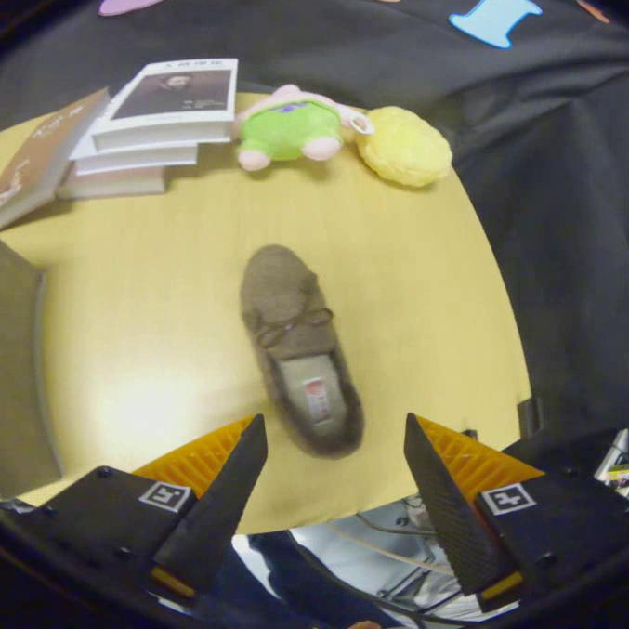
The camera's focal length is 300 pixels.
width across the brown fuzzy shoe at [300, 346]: 0.074 m.
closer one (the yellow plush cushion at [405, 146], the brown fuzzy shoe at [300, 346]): The brown fuzzy shoe.
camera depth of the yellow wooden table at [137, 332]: 0.262 m.
